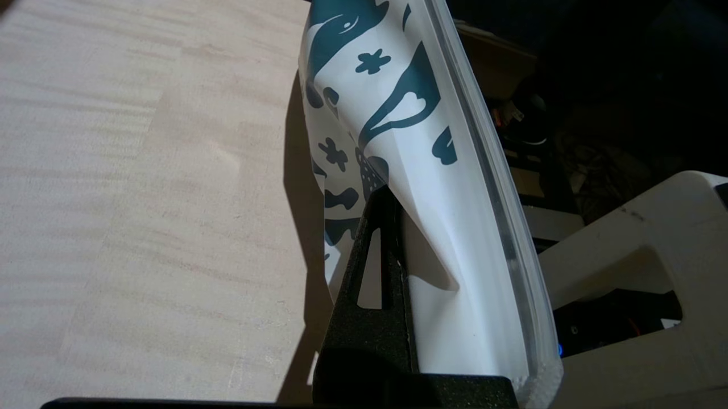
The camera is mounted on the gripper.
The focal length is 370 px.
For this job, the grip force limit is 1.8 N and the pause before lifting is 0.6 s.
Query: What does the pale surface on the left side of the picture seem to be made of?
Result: Light wood or wood-look laminate
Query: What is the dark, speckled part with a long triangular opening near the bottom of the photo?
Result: It is a finger of the gripper.
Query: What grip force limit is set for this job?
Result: The grip force limit is 1.8 N.
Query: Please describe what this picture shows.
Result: A dark gripper finger presses against a white, flexible-looking item with dark teal shapes printed on it, beside a pale wood-grain surface, with a white object and dark clutter to the right.
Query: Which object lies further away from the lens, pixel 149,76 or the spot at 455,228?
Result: Pixel 149,76 is further.
